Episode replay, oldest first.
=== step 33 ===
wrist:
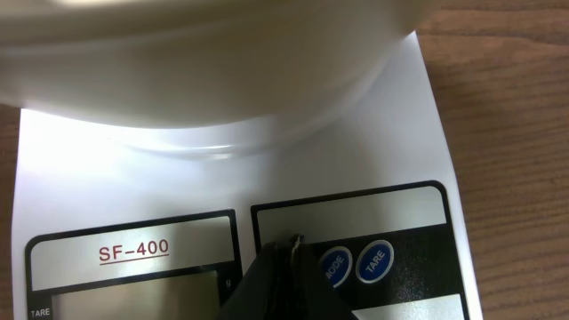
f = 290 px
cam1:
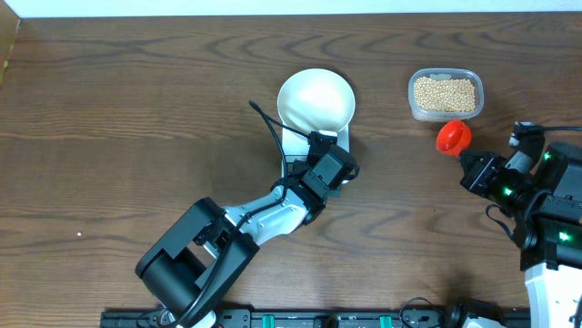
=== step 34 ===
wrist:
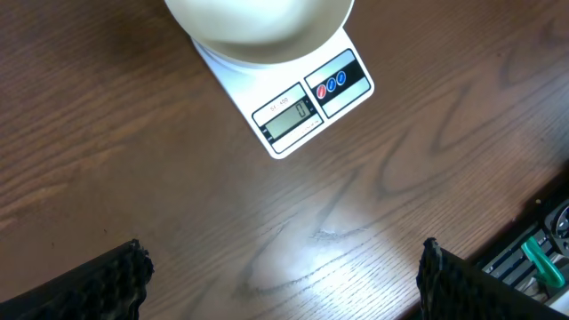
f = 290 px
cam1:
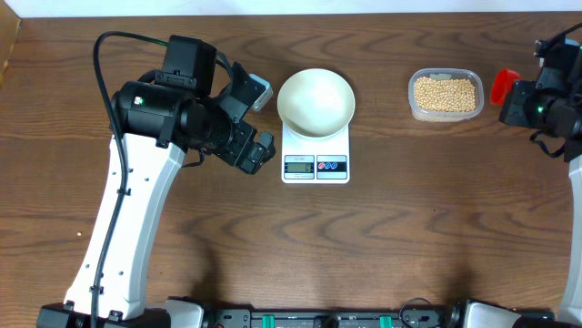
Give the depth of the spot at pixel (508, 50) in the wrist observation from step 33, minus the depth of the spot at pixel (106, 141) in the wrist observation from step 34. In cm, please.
-17.5 cm
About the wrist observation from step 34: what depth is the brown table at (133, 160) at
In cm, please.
31.8 cm
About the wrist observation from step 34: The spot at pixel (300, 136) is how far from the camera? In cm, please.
33.4 cm
